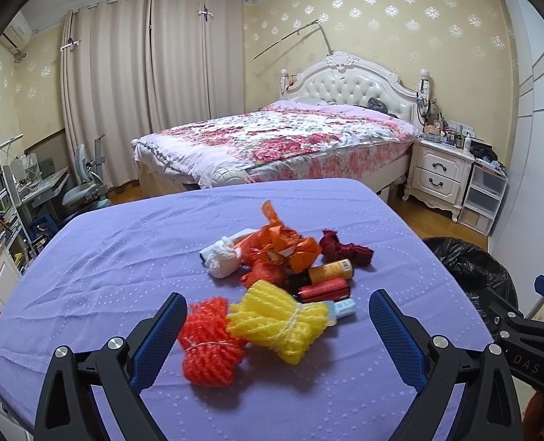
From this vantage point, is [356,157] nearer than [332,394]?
No

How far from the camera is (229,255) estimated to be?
243 millimetres

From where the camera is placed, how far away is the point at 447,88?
4.294ft

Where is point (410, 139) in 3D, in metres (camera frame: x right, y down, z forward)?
(0.982, -0.595, 1.331)

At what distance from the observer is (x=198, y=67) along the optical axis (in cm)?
234.8

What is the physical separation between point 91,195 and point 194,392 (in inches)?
86.79

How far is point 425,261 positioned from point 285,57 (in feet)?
10.517

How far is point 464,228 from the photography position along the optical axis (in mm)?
1322

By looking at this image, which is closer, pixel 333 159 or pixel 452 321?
pixel 452 321

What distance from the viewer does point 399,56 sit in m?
1.498

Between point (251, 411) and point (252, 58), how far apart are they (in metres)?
3.712

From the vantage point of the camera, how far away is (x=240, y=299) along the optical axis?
0.229 metres

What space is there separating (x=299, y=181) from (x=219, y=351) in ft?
1.344

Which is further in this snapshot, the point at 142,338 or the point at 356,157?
the point at 356,157

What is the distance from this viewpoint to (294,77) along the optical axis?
2.541m

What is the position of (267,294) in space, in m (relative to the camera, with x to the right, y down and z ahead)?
(-0.003, 0.055, 0.163)

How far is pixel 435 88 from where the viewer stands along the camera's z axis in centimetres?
139.8

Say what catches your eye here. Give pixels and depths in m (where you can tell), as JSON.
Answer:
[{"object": "floral quilt", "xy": [274, 139], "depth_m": 0.855}, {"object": "red can", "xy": [324, 289], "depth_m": 0.210}, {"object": "desk chair", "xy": [86, 190], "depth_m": 1.535}, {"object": "white wad", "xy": [222, 259], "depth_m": 0.245}, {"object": "orange foam net", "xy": [210, 348]}, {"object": "white nightstand", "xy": [437, 175], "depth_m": 1.402}]
